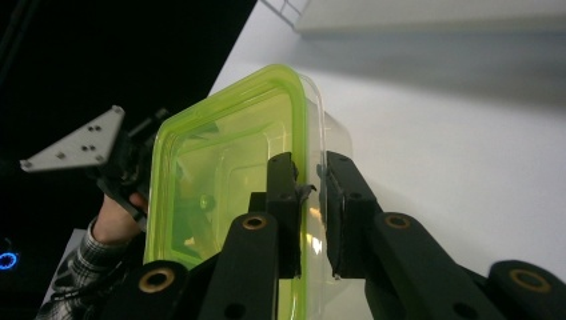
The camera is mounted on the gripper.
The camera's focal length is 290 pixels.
Q1. Of the two, the point at (102, 166) and the point at (30, 116), which is closest to the camera?
A: the point at (102, 166) B: the point at (30, 116)
A1. A

Q2. Tell which is farther away: the point at (299, 28) or the point at (154, 76).
A: the point at (299, 28) B: the point at (154, 76)
A2. B

Q3. Now find how far the point at (102, 166) is from the point at (493, 158).
A: 0.791 m B: 1.282 m C: 0.301 m D: 0.488 m
A3. C

Q4. Depth reading at the point at (493, 158)?
A: 0.102 m B: 0.048 m C: 0.070 m D: 0.149 m
A4. D

Q5. Determine the distance from the point at (471, 90) to the point at (30, 116).
A: 1.192 m B: 2.127 m C: 3.796 m
A5. A

Q6. How far into the scene is the point at (481, 56), counting from the camera?
A: 0.171 m B: 0.098 m
A6. A

Q7. How far from the camera would you say the point at (471, 90) is?
A: 0.060 m B: 0.284 m C: 0.101 m D: 0.169 m
A7. D

